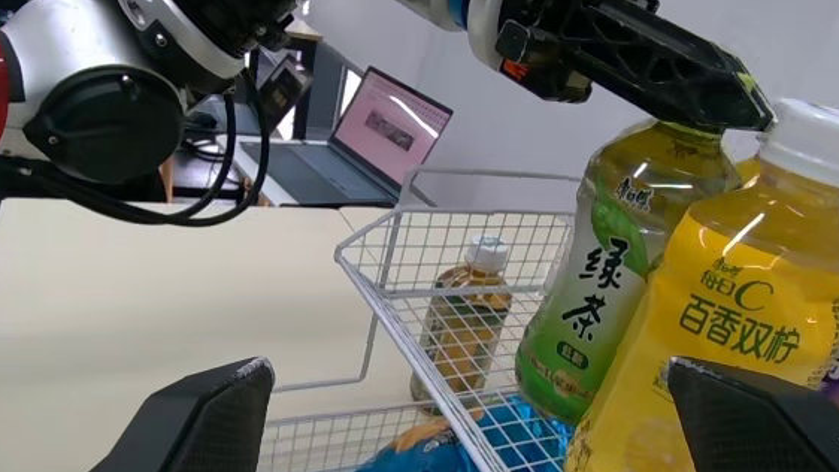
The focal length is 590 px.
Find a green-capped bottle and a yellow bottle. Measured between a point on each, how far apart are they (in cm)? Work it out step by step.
Green-capped bottle: at (659, 166), depth ≈ 20.5 cm
Yellow bottle: at (762, 286), depth ≈ 15.4 cm
Offset in the image plane ≈ 4.6 cm
Depth offset = 20.5 - 15.4 = 5.1 cm
Distance = √(offset in the image plane² + depth offset²) = √(4.6² + 5.1²) = 6.9 cm
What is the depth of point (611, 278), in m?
0.227
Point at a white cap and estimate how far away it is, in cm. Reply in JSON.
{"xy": [815, 141], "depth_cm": 15.1}
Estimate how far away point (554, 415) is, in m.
0.265
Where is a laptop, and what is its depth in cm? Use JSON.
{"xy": [390, 126], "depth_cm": 122.4}
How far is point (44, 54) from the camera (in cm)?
24.4
